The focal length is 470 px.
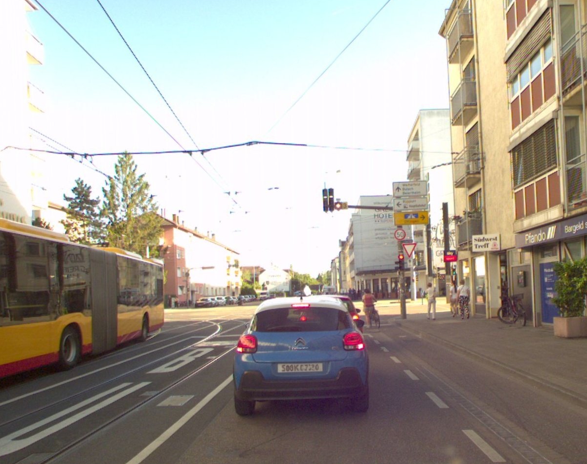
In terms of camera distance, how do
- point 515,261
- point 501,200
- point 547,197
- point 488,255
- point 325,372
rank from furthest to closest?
point 488,255 → point 501,200 → point 515,261 → point 547,197 → point 325,372

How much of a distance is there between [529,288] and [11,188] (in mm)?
23773

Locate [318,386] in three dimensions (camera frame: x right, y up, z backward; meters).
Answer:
(0.31, -1.81, -5.43)

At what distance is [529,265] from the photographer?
14.5 metres

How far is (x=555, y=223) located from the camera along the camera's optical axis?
11.7 meters

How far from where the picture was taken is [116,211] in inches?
2427

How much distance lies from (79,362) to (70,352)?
0.51 metres

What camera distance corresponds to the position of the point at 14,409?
6837mm

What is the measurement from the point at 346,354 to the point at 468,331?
31.7 feet

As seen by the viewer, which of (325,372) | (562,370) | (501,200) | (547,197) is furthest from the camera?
(501,200)

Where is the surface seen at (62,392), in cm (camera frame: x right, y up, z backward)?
(-375, -264, -801)

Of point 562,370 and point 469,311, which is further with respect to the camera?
point 469,311

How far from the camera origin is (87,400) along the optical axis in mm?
7103

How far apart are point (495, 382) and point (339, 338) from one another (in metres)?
3.13

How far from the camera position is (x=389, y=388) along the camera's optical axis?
696cm

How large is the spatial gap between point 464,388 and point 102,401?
534cm

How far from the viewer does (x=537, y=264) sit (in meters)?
13.9

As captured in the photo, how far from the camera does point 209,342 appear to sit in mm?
14967

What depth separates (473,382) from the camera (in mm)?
7168

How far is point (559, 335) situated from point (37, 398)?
10.9 m

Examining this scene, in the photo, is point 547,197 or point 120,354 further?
point 120,354

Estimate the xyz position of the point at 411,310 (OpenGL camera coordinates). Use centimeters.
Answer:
(780, -509, -3000)

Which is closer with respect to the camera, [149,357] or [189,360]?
[189,360]
